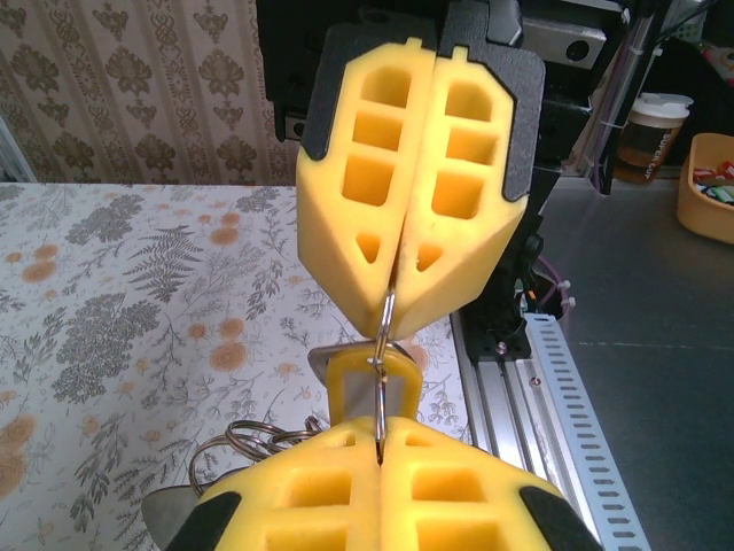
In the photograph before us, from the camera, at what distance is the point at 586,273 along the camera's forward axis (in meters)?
0.609

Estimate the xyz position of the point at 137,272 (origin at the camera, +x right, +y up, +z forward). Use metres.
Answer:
(-0.309, 0.005, 0.586)

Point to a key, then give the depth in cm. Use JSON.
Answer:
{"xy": [349, 385], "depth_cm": 11.2}

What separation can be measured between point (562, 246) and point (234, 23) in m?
0.571

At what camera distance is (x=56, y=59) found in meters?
0.666

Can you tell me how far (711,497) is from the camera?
39.9 cm

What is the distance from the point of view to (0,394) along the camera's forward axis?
17.78 inches

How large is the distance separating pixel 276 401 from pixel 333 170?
401 millimetres

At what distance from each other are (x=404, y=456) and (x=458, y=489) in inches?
0.40

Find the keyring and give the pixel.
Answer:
[382,344]

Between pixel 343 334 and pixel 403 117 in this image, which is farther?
pixel 343 334

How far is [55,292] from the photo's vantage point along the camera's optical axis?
55.6cm

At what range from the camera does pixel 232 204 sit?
2.306 ft

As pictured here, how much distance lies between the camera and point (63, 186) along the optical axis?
72.7 cm

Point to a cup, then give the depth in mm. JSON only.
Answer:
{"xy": [655, 138], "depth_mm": 712}

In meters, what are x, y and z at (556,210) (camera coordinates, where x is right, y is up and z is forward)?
(0.300, 0.106, 0.718)

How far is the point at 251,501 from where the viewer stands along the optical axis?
6.2 centimetres

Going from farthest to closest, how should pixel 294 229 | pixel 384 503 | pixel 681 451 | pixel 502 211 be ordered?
pixel 294 229 → pixel 681 451 → pixel 502 211 → pixel 384 503

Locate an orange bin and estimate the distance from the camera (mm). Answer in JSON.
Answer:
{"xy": [710, 184], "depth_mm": 731}

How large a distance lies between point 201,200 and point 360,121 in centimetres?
67.0

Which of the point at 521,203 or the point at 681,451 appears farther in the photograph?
the point at 681,451
